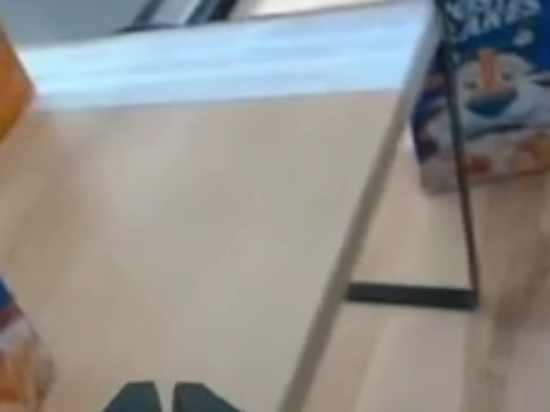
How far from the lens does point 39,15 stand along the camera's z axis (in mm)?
2843

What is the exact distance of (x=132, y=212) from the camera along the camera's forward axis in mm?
224

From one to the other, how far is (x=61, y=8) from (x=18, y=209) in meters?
2.78

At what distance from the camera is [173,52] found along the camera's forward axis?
0.941 ft

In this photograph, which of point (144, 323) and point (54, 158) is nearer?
point (144, 323)

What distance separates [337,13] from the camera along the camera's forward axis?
0.28 m

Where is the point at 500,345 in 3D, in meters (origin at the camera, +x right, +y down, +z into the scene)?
(0.089, 0.057, 0.343)

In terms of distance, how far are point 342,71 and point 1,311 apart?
131 millimetres

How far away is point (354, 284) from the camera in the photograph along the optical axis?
384 millimetres

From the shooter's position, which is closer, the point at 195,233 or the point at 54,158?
the point at 195,233

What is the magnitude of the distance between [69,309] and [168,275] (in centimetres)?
2.8

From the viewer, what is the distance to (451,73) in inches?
13.43

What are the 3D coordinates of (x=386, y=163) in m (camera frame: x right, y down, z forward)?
(0.028, -0.011, 0.220)

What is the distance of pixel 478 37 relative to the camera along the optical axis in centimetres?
36.4

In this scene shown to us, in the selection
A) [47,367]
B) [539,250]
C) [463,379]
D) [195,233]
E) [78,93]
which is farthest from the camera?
[539,250]

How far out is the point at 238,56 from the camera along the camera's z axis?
0.891 ft

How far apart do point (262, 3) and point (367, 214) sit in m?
0.44
